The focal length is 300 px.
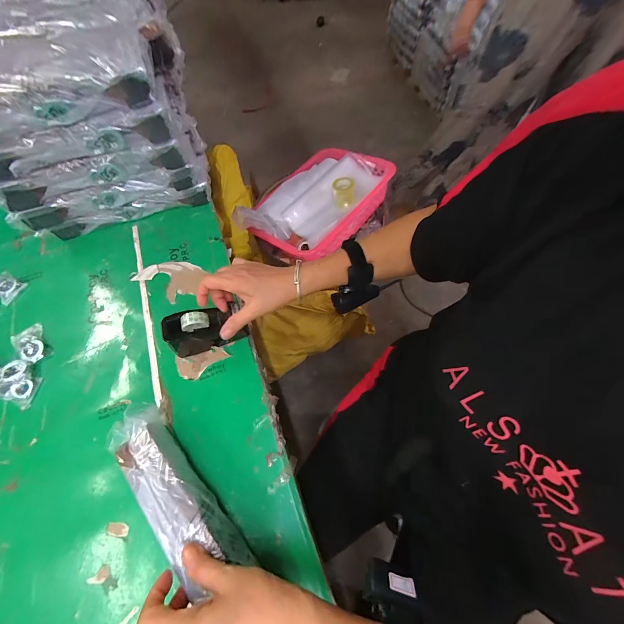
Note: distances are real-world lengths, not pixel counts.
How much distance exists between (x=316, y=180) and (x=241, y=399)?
1.867 ft

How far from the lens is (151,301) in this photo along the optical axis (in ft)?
1.68

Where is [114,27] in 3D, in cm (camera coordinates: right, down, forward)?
(-29.4, -42.4, 44.8)

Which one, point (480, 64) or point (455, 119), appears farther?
point (455, 119)

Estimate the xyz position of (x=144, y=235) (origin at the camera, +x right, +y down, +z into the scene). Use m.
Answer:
(-0.330, -0.150, 0.591)

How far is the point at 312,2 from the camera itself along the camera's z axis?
1645 millimetres

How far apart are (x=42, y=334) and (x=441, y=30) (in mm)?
1603

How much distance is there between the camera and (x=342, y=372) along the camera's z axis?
105.9 centimetres

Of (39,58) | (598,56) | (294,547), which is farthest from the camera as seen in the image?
(598,56)

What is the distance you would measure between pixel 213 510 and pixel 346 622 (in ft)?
0.58

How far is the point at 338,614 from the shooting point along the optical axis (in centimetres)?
24.8

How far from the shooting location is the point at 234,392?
44.8 centimetres

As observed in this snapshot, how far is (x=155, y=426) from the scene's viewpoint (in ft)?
1.29

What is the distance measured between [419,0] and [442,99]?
1.163 ft

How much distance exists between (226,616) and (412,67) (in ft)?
6.39

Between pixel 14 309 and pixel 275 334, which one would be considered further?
pixel 275 334

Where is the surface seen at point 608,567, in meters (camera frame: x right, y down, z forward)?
(0.173, 0.149, 0.175)

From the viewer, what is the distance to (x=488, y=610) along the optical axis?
47.4 cm

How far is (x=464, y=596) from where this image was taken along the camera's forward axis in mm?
490

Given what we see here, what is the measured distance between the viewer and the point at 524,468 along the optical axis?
221 mm

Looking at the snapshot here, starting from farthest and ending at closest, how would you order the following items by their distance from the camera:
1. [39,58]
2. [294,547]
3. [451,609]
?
1. [451,609]
2. [39,58]
3. [294,547]

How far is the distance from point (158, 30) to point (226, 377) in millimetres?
520
